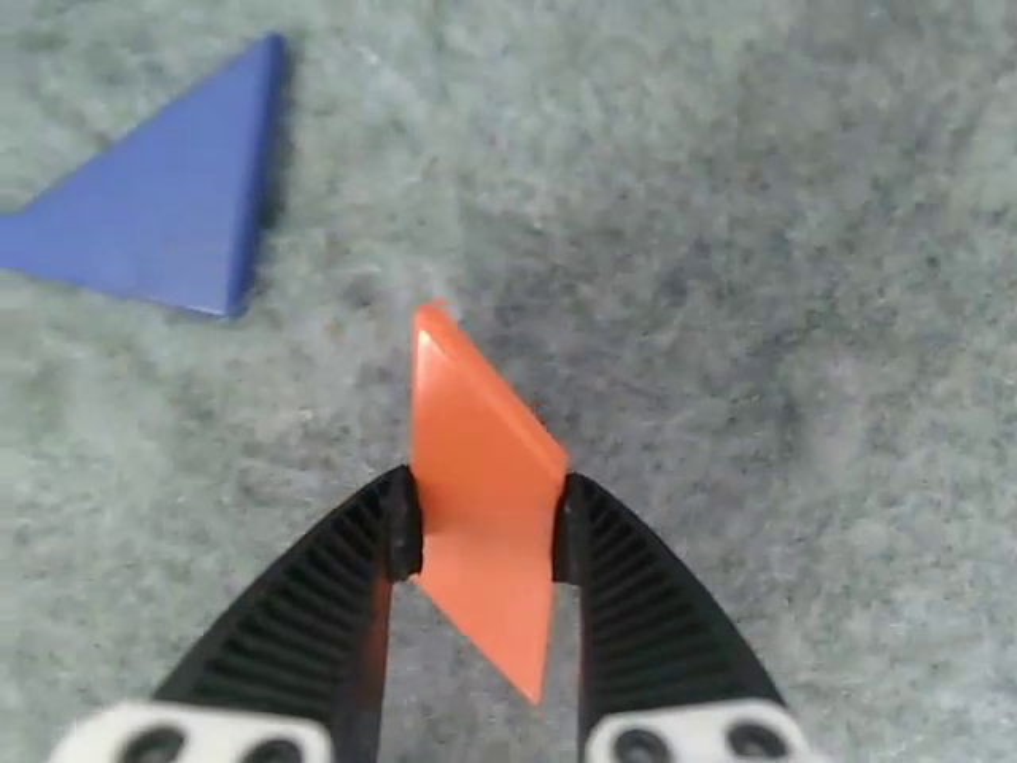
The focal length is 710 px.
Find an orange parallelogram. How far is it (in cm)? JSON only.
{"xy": [488, 468], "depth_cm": 12.1}
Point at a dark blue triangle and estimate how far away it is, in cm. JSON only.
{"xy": [156, 223], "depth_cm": 12.6}
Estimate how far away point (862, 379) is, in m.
0.15
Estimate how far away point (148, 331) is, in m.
0.14
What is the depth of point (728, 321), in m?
0.15
